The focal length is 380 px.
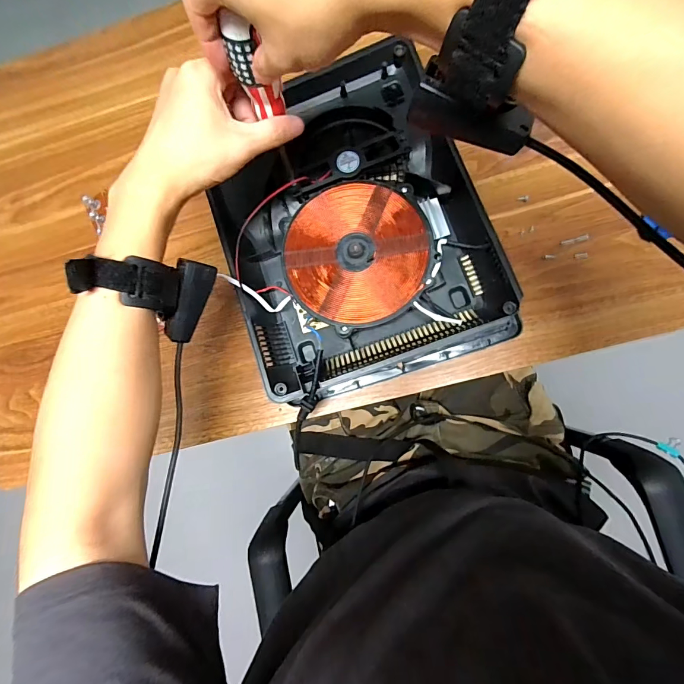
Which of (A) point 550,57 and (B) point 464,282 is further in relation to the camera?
(B) point 464,282

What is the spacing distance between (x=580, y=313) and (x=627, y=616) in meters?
0.299

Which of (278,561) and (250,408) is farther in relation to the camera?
(278,561)

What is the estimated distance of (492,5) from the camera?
0.497 ft

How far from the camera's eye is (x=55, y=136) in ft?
1.741

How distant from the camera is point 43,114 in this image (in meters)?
0.558

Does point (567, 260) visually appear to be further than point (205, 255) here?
No

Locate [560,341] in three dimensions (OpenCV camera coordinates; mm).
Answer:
(238, 0, 417)

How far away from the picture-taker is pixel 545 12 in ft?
0.486

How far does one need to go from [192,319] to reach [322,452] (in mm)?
317

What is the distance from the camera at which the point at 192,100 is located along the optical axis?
0.904 ft

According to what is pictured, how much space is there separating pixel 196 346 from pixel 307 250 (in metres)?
0.183

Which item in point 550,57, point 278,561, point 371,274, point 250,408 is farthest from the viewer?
point 278,561

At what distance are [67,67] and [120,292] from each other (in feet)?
1.737

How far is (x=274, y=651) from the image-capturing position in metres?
0.285

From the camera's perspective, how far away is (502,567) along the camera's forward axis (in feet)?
0.935

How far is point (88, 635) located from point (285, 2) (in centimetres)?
34.8

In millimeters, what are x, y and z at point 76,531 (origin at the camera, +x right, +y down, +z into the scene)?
(-162, 116, 233)

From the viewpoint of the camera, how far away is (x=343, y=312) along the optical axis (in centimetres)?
39.9

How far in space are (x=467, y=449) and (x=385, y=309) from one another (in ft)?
0.943

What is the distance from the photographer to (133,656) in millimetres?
216

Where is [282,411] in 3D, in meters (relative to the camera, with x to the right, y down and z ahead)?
(-0.070, 0.082, 0.449)

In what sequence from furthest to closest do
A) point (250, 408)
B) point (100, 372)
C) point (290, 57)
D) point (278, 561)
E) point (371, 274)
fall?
point (278, 561)
point (250, 408)
point (371, 274)
point (100, 372)
point (290, 57)
